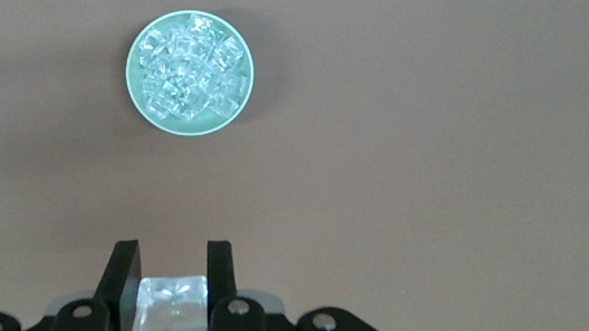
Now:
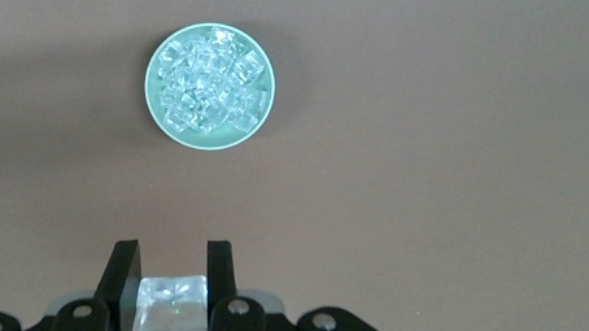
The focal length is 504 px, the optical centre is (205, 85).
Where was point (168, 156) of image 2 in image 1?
[152, 144]
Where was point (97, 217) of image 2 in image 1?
[85, 207]
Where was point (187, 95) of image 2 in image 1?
[168, 82]
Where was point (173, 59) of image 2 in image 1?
[153, 47]
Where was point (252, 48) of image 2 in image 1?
[230, 35]
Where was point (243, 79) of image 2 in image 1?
[223, 65]
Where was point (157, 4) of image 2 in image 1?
out of view
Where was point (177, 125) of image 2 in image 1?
[159, 112]
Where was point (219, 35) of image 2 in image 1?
[198, 22]
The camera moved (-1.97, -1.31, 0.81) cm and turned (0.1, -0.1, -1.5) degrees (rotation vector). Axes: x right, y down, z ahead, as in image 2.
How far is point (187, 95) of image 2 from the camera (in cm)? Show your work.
Same point in image 1: (168, 82)
Lens distortion: small
Corrected for the turn = (168, 82) rotated by (-0.1, 0.1, 1.5) degrees = (169, 82)
Disparity in x = 169 - 187 = -18 px
Pixels from centre = 169 - 205 = -36 px
Depth = (focal length * move right - pixels from centre * move ahead) / disparity = (504 * (-1.97) - (-36) * 0.81) / (-18) = (-992.88 - (-29.16)) / (-18) = -963.72 / (-18) = 53.5 cm
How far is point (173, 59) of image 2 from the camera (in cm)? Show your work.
Same point in image 1: (153, 47)
Lens distortion: small
Corrected for the turn = (153, 47) rotated by (-0.1, 0.1, 1.5) degrees = (155, 47)
Disparity in x = 155 - 173 = -18 px
Pixels from centre = 155 - 205 = -50 px
Depth = (focal length * move right - pixels from centre * move ahead) / disparity = (504 * (-1.97) - (-50) * 0.81) / (-18) = (-992.88 - (-40.5)) / (-18) = -952.38 / (-18) = 52.9 cm
